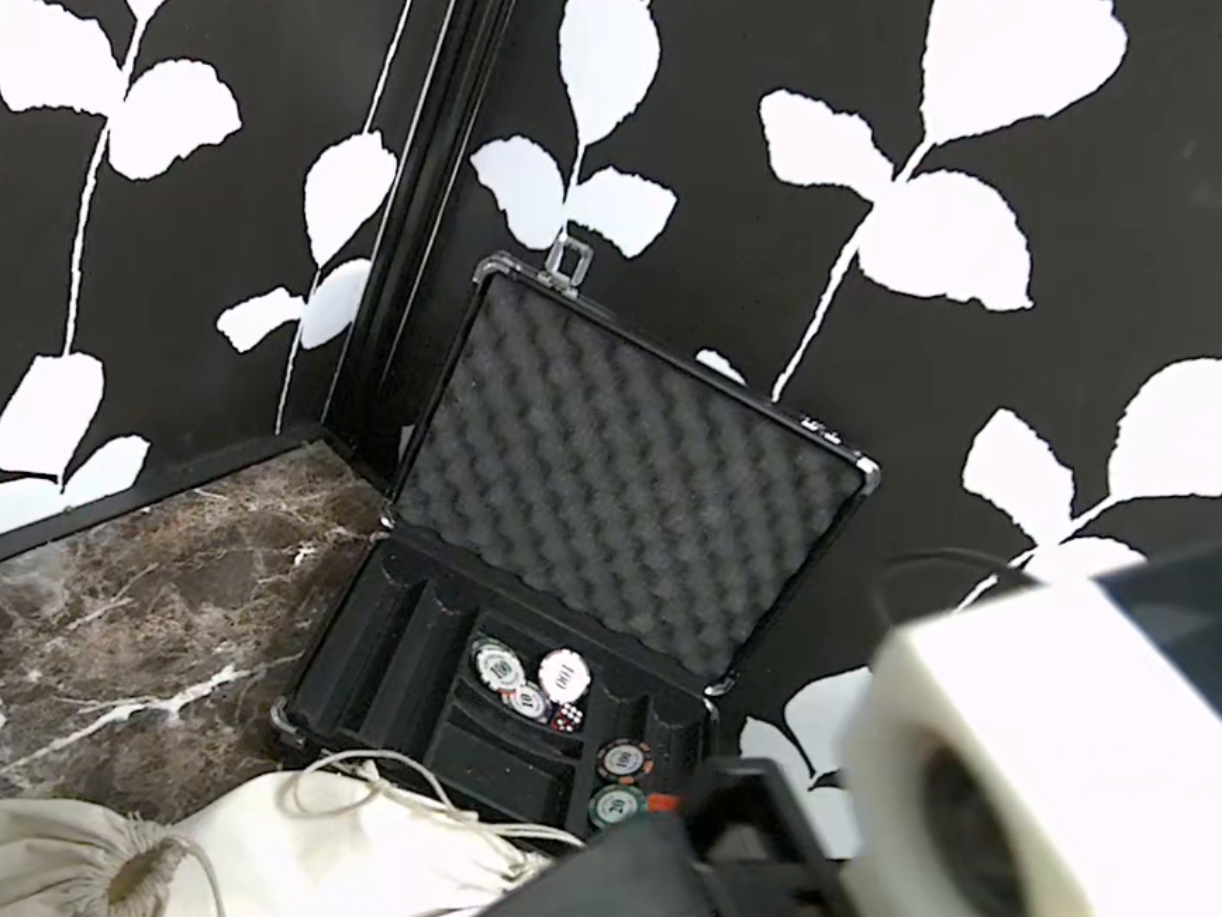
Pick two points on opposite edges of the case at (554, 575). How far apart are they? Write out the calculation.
Physical span ≈ 29.6 cm
Edge pixels: (395, 496), (737, 667)
Span in the image = √((737 − 395)² + (667 − 496)²) = 382 px
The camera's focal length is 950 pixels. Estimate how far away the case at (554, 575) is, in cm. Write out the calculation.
Distance from the camera = focal length × physical span / span in the image = 950 × 29.6 / 382 = 73.6 cm
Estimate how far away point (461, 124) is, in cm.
74.3
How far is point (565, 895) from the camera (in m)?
0.14
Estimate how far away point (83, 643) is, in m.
0.60
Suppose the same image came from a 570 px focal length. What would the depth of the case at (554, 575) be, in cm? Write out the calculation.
Distance from the camera = focal length × physical span / span in the image = 570 × 29.6 / 382 = 44.2 cm
